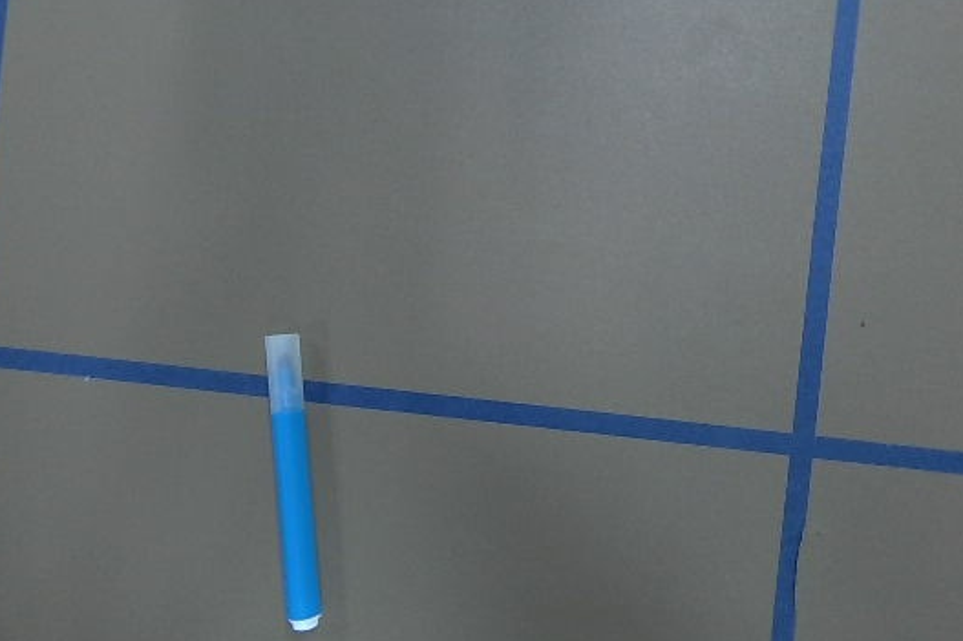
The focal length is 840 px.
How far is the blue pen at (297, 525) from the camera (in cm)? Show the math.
Real size ≈ 13.3 cm
Endpoints: (281, 334), (306, 631)
Size in the image = √((306 - 281)² + (631 - 334)²) = 298 px
Distance from the camera = focal length × real size / size in the image = 840 × 13.3 / 298 = 37.5 cm
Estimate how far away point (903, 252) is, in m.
0.379
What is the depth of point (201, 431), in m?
0.393
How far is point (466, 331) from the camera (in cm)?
38.8
